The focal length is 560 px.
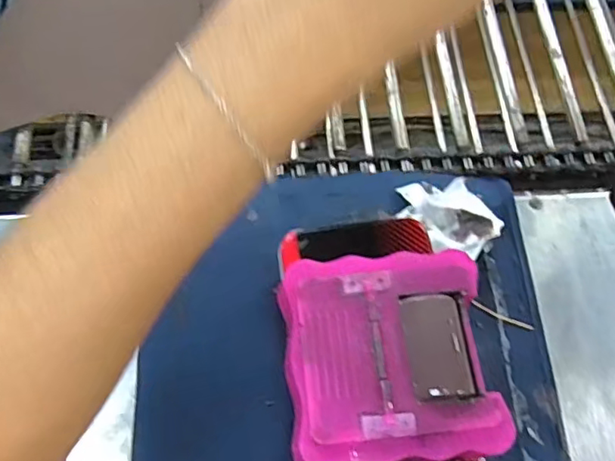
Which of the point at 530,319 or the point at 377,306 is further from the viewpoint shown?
the point at 530,319

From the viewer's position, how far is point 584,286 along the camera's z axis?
46.0 centimetres

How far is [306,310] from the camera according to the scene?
0.301 metres

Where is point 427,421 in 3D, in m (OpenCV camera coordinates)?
(0.059, 0.095, 0.285)

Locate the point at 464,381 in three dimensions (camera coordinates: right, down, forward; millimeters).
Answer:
(80, 78, 295)

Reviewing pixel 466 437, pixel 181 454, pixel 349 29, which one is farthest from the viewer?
pixel 181 454

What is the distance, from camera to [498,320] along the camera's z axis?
439 millimetres

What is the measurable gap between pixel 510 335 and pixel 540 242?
8.8 centimetres

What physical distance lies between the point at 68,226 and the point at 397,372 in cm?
18.7

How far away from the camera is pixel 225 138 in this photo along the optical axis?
16.0 centimetres

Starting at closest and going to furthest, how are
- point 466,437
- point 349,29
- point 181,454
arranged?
point 349,29 < point 466,437 < point 181,454

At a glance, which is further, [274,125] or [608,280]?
[608,280]

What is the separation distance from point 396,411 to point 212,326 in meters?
0.170

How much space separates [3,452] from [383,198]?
1.134ft

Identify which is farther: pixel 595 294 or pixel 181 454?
pixel 595 294

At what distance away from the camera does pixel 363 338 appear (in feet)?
0.971

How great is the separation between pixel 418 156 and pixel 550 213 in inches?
4.77

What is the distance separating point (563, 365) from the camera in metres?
0.436

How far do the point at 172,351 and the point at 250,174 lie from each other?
259mm

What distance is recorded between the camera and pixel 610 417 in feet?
1.385

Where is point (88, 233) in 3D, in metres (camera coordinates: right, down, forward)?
(-0.065, 0.001, 0.165)

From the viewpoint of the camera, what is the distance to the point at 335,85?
158 mm

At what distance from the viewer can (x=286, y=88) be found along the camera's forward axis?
15.6 centimetres
